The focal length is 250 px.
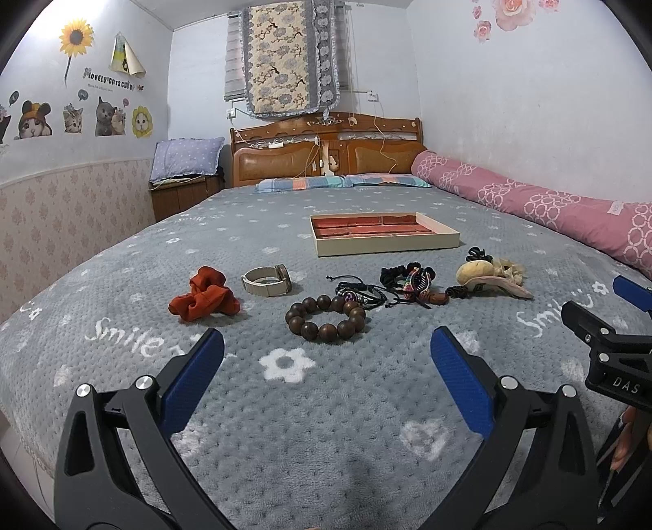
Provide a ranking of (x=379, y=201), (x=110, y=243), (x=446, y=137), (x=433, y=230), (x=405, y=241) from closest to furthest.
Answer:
(x=405, y=241), (x=433, y=230), (x=379, y=201), (x=110, y=243), (x=446, y=137)

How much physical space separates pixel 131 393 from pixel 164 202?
2293mm

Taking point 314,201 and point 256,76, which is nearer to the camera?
point 314,201

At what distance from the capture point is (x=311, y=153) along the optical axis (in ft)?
6.656

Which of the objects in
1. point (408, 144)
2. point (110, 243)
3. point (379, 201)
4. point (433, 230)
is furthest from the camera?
point (408, 144)

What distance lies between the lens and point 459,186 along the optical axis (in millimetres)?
1308

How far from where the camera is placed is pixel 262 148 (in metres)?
2.045

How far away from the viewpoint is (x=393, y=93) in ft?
6.508

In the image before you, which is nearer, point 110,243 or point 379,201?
point 379,201

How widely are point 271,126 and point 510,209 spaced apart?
2006mm

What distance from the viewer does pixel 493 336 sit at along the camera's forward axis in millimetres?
232

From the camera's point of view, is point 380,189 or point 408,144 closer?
point 380,189

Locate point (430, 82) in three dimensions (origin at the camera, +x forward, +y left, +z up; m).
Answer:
(1.713, -0.939, 1.600)

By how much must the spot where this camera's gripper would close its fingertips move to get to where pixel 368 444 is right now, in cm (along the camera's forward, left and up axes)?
(1.2, -3.1, -9.7)

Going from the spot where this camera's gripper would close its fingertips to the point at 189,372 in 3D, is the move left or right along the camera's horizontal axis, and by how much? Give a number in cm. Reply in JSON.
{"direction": "left", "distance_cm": 5.0}

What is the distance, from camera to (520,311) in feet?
0.881

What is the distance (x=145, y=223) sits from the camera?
1732mm

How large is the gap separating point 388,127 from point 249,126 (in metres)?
1.294

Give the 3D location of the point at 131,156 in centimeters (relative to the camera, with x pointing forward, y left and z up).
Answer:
(145.0, 157.3, 83.3)

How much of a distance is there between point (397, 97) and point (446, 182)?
1.182 metres

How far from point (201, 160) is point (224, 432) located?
2.135m

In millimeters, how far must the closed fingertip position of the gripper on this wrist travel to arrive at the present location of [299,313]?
166

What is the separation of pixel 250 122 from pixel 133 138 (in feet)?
3.572

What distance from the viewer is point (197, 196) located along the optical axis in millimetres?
1833

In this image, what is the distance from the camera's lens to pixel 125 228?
146.1 cm

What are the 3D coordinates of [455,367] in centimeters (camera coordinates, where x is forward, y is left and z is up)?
(8.5, -5.2, -4.3)

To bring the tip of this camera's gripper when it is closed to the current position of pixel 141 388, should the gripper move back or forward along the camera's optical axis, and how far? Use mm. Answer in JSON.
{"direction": "back", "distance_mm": 72}
